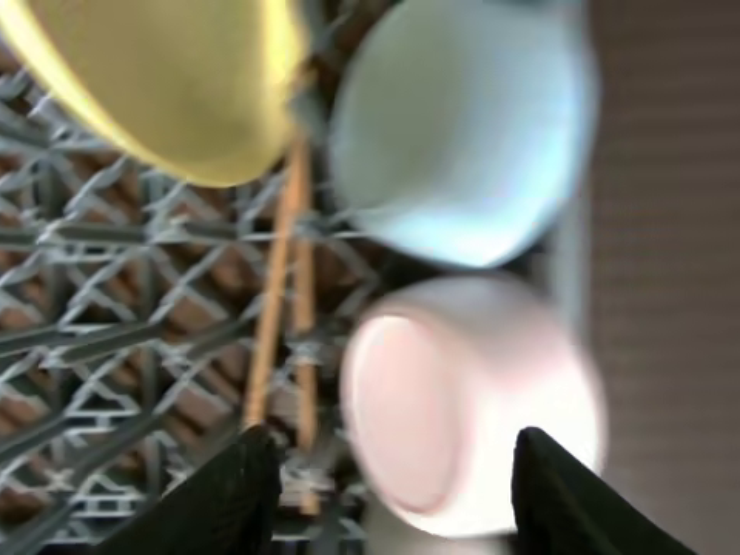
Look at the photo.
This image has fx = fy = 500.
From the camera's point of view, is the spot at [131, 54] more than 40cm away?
no
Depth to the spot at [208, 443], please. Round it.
about 29cm
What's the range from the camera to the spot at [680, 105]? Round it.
about 28cm
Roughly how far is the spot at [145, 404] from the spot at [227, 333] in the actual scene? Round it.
about 7cm
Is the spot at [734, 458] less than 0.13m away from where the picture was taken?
no
